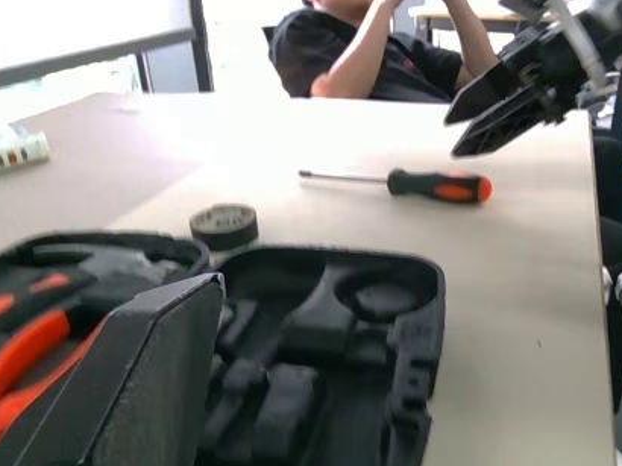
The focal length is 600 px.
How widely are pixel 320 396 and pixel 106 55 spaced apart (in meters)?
1.263

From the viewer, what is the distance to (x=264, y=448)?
232 mm

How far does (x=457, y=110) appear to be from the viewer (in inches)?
19.58

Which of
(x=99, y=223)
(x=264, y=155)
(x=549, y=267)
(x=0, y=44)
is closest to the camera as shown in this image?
(x=549, y=267)

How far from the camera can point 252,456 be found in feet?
0.759

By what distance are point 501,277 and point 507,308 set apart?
0.125 ft

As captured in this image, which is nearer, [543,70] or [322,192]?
[543,70]

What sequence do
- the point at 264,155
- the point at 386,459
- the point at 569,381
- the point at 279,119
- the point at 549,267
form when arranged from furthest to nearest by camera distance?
1. the point at 279,119
2. the point at 264,155
3. the point at 549,267
4. the point at 569,381
5. the point at 386,459

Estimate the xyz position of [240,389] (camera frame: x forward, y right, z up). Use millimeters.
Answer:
(263, -30, -68)

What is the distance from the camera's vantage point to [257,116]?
2.738 ft

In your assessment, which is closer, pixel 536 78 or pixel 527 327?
pixel 527 327

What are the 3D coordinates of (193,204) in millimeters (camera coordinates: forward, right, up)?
(542, -101, 25)

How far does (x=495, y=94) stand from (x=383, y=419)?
11.90 inches

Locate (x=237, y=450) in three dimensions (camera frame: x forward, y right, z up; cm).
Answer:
(23.7, -2.9, -8.6)

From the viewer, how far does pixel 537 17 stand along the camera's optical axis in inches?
16.56

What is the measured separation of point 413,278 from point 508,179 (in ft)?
0.786

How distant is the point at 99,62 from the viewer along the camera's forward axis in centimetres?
134.1

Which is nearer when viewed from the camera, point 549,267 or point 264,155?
point 549,267

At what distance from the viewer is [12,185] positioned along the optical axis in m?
0.630

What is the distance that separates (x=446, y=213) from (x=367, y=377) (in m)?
0.228

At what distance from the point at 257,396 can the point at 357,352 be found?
54mm

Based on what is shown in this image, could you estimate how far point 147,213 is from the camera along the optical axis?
531 mm

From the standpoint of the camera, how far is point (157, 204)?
0.549m
